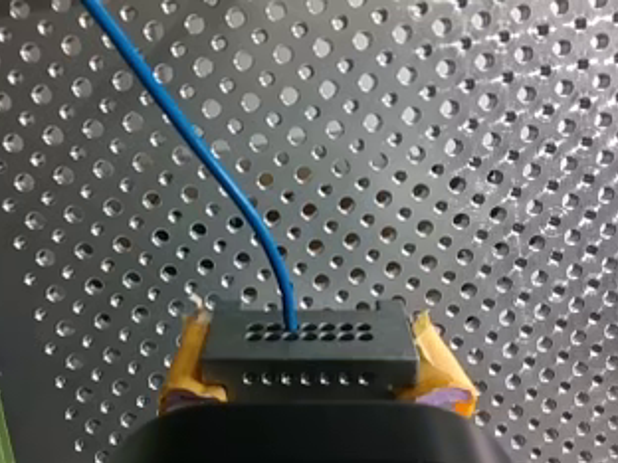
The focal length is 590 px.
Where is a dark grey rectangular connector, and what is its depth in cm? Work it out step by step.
Pixel: (347, 359)
Endpoints: (202, 352), (414, 350)
Span in pixels = √((414 − 202)² + (352 − 350)²) = 212 px
True span ≈ 4.1 cm
Depth = focal length × true span ÷ span in pixels = 590 × 4.1 ÷ 212 = 11.4 cm
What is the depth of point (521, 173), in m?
0.320
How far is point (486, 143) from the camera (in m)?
0.319
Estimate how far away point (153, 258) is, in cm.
31.7
